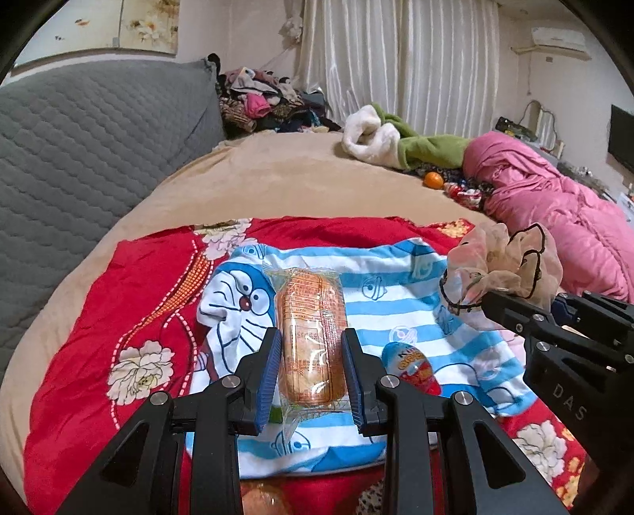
Tell me the distance from the viewpoint to the wrapped bread at 310,337. I need it in centimetres. Roughly is fine. The camera is 12 cm from the wrapped bread at 310,337.
From the camera's point of view, is the striped cloth at 396,301 or the spot at pixel 510,292 farther away? That's the striped cloth at 396,301.
How far into the scene is the spot at pixel 453,411, counting from the camera? I need it in centimetres. Roughly is fine. Approximately 6 cm.
Report the depth difference of the spot at pixel 295,82 with respect to the spot at pixel 169,215. I need it in centimetres. Roughly is fine. Looks like 135 cm.
Of the two, the spot at pixel 401,185 and the spot at pixel 480,281, which one is farther back? Probably the spot at pixel 401,185.
Camera distance of the spot at pixel 405,120? I need it in centimetres. Roughly is fine. About 202 cm from the camera.
